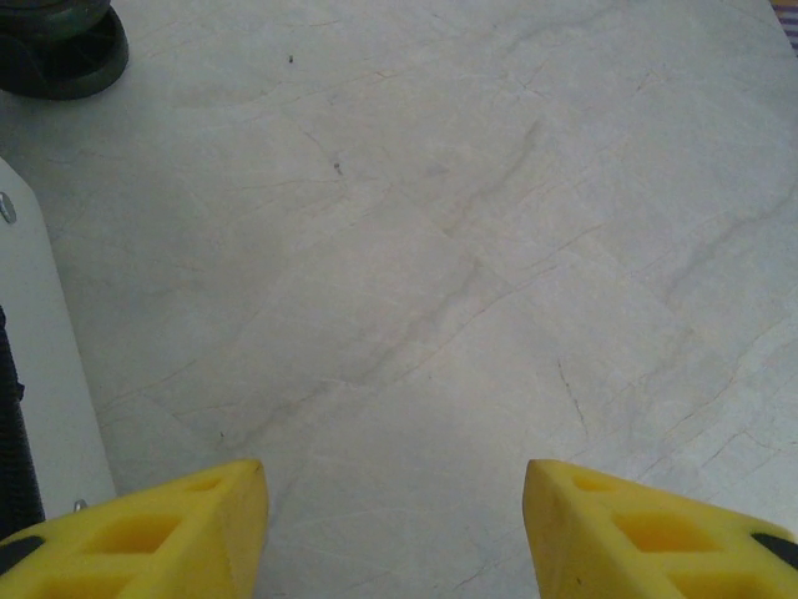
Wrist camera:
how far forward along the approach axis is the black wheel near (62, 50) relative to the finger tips 16.0 cm
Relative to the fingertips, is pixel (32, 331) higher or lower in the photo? Higher
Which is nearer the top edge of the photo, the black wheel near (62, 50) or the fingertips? The black wheel near (62, 50)
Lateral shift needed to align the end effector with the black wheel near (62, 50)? Left by 13.8 cm
